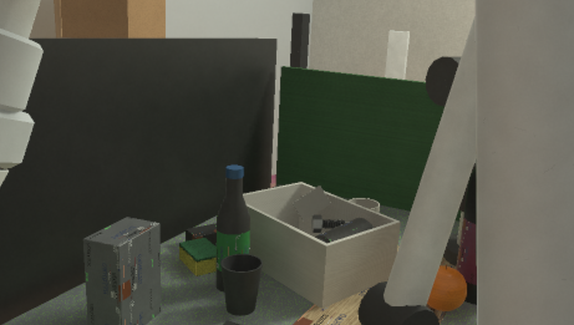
From the camera's point of view, is the bottle @ (232, 222) more than 2000 mm away? Answer in JSON.

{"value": false}

Looking at this photo, what's the depth of the sponge @ (198, 255), in millimetres? Answer in JSON.

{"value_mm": 1031}

Could you work out the distance between the sponge @ (198, 255) and the bottle @ (232, 222), in millimetres? Answer in JSON.

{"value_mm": 144}

Looking at this photo, what's the depth of the spot at pixel (343, 267), in millimetres? Answer in JSON.

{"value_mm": 930}

